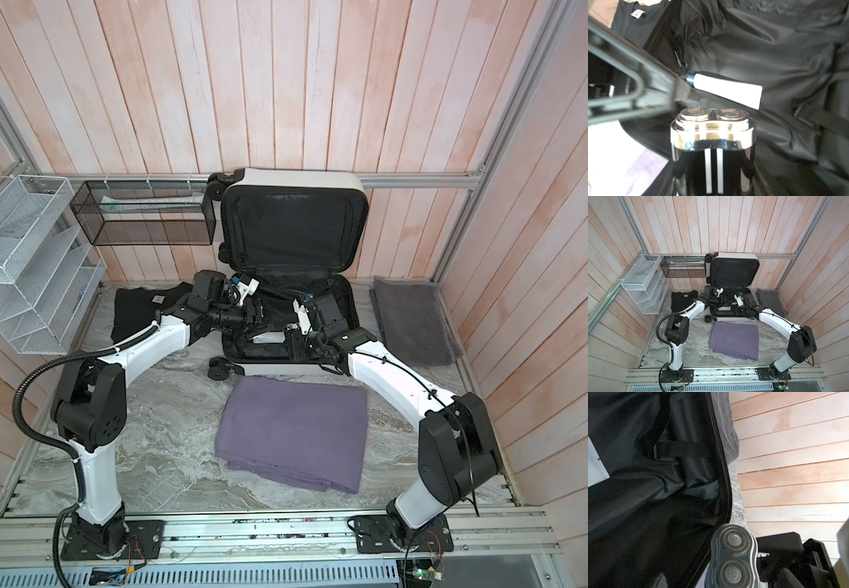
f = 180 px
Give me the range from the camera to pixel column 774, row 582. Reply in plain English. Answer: Maybe 18.9 cm.
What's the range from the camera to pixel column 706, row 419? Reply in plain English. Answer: The camera is 28.4 cm from pixel column 706, row 419.
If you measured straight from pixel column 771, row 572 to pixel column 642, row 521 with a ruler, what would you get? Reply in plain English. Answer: Looks like 18.5 cm.
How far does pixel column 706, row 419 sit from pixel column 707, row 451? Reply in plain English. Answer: 4.9 cm or so.
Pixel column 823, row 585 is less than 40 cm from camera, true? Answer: yes
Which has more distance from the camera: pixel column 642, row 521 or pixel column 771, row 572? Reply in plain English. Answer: pixel column 642, row 521
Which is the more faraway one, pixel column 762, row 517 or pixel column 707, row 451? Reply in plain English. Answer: Looks like pixel column 762, row 517.
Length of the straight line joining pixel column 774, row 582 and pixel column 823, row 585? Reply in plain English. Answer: Approximately 5.4 cm.
